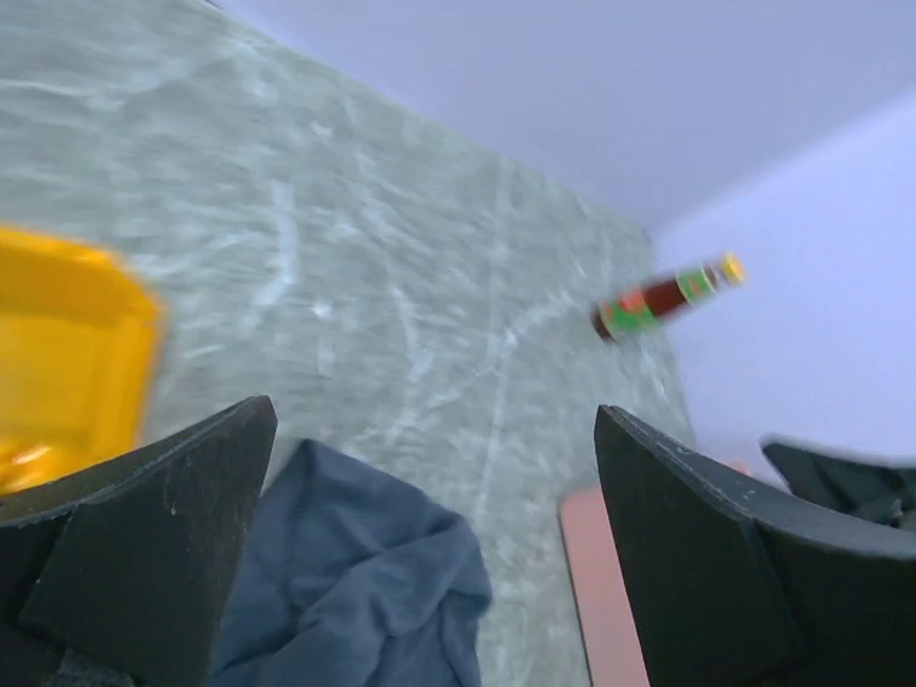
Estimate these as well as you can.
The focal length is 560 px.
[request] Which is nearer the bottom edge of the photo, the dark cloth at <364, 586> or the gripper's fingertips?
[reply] the dark cloth at <364, 586>
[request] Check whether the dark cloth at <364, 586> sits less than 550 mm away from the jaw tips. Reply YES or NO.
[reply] YES
